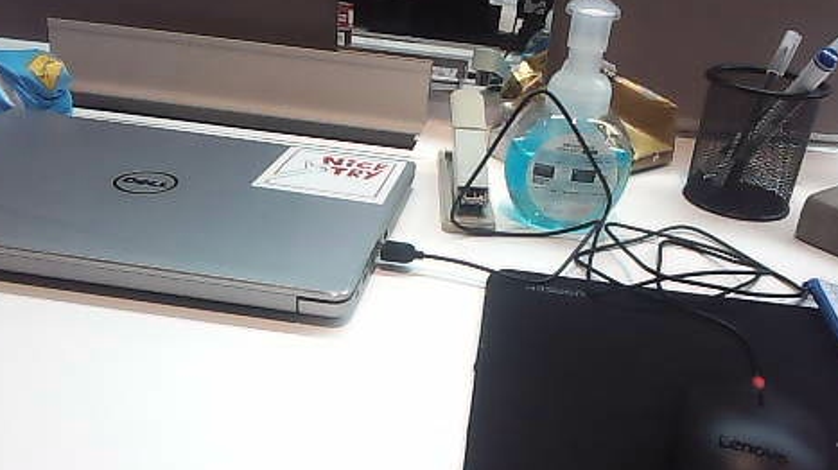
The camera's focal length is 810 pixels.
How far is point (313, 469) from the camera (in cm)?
34.2
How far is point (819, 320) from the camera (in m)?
0.496
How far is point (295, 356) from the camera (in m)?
0.416
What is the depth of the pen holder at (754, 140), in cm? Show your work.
Physical size ≈ 8.0 cm
Opposite edges: (700, 128), (801, 161)
Size in pixels = √((801 − 700)² + (161 − 128)²) = 106 px
Depth = focal length × physical size / size in pixels = 810 × 8.0 / 106 = 61.1 cm
